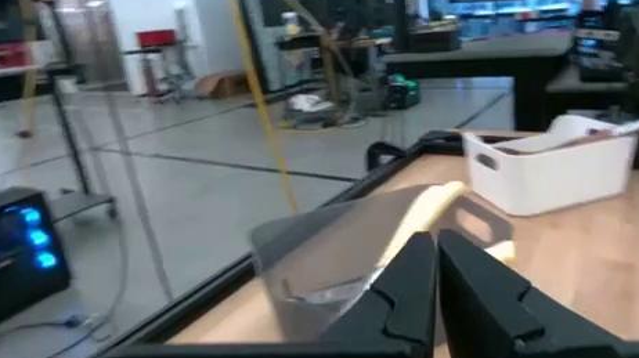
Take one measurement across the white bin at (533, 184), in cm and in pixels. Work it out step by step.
Physical size ≈ 20.8 cm
Opposite edges: (471, 179), (634, 149)
Size in pixels = √((634 − 471)² + (179 − 149)²) = 166 px
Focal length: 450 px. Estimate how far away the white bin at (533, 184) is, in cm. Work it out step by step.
Distance = focal length × physical size ÷ size in pixels = 450 × 20.8 ÷ 166 = 56.4 cm
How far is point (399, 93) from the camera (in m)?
4.925
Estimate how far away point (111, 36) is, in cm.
529.5
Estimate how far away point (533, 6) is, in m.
3.980
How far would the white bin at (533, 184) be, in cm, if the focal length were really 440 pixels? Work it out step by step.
Distance = focal length × physical size ÷ size in pixels = 440 × 20.8 ÷ 166 = 55.1 cm
